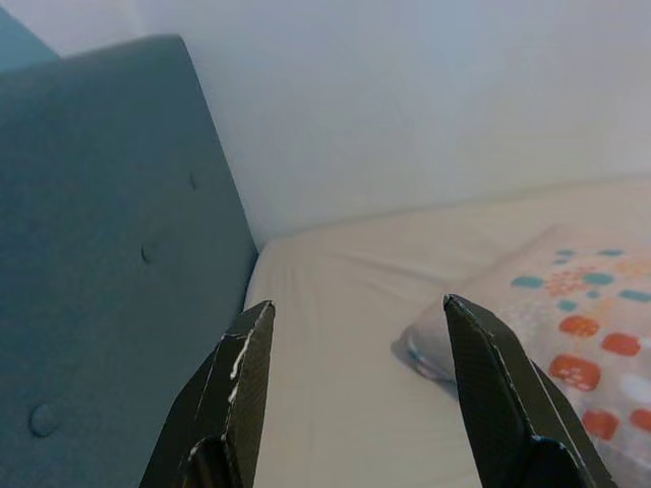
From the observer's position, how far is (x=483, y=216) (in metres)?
0.914

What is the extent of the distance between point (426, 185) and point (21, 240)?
2.625 feet

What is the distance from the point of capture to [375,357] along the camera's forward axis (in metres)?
0.636

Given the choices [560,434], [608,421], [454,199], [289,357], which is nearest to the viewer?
[560,434]

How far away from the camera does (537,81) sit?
2.783 feet

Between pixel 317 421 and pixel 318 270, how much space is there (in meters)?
0.354

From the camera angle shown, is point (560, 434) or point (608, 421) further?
point (608, 421)

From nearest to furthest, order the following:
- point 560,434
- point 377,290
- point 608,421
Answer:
point 560,434, point 608,421, point 377,290

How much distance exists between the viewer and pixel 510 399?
74 millimetres

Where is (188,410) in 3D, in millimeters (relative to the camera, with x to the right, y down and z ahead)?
(-25, 29, 73)

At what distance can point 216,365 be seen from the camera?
8.3 centimetres

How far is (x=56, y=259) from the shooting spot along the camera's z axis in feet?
1.135

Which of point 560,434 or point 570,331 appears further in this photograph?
point 570,331

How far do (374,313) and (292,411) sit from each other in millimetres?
230

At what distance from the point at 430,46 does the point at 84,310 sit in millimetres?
758

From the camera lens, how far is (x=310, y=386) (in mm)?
608

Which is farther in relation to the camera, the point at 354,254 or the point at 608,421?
the point at 354,254

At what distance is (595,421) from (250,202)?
75.7 cm

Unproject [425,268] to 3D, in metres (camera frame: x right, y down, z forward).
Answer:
(0.188, 0.048, 0.801)

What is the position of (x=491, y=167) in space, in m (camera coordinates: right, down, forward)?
(0.371, -0.175, 0.938)

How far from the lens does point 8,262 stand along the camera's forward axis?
11.75 inches

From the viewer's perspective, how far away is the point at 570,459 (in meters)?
0.063

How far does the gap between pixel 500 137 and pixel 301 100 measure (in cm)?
44.1
